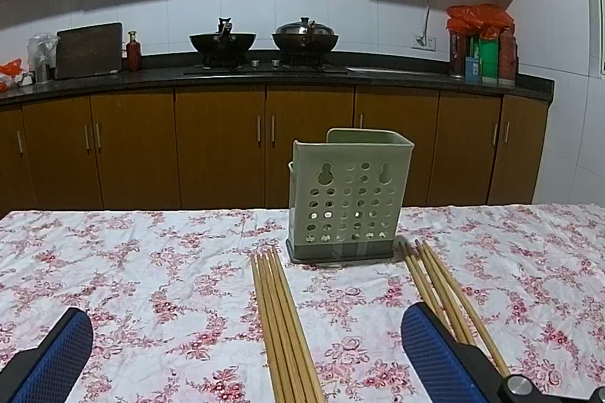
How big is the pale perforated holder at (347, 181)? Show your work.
Physical size ≈ 15.8 cm
Opposite edges: (348, 260), (352, 128)
Size in pixels = √((352 - 348)² + (260 - 128)²) = 132 px
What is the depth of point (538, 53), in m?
1.500
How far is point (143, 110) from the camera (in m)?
1.512
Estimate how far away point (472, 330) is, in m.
0.299
